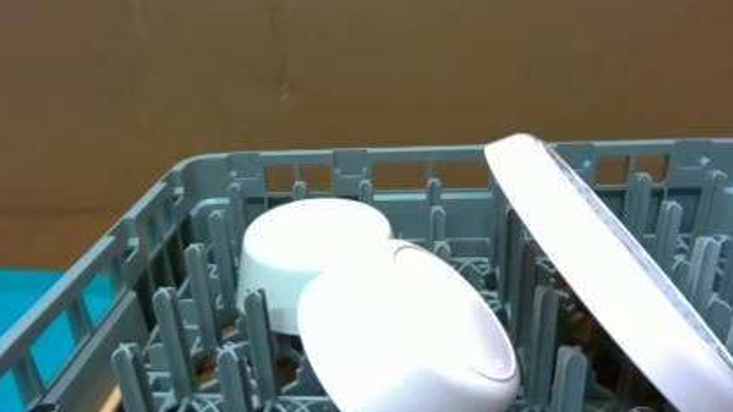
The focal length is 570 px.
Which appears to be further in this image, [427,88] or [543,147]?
[427,88]

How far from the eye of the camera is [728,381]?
227 millimetres

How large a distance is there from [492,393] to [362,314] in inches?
2.62

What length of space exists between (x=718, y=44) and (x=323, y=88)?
0.37 metres

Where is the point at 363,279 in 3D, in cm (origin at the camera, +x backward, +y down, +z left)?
(-26.9, 3.5, 0.2)

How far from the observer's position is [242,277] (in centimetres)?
36.7

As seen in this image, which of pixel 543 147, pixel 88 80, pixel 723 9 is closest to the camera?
pixel 543 147

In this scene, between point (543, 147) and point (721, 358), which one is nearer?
point (721, 358)

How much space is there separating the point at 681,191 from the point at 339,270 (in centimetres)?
34.1

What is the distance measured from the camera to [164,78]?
597 millimetres

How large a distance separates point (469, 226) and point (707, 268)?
0.19 metres

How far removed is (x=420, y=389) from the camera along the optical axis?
0.24 meters

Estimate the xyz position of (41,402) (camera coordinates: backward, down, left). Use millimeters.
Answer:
(-282, 101, 167)

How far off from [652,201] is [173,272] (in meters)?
0.40

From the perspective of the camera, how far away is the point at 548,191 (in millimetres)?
246

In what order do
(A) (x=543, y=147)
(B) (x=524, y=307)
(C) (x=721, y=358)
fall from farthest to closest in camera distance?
(B) (x=524, y=307)
(A) (x=543, y=147)
(C) (x=721, y=358)

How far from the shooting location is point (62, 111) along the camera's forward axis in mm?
620

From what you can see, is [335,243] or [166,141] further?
[166,141]

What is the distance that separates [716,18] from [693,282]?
30.5 centimetres

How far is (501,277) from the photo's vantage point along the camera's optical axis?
447mm

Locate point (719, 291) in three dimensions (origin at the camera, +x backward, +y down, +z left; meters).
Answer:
(-0.417, 0.062, -0.253)

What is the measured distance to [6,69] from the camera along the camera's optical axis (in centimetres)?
60.6

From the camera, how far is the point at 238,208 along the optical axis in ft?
1.63
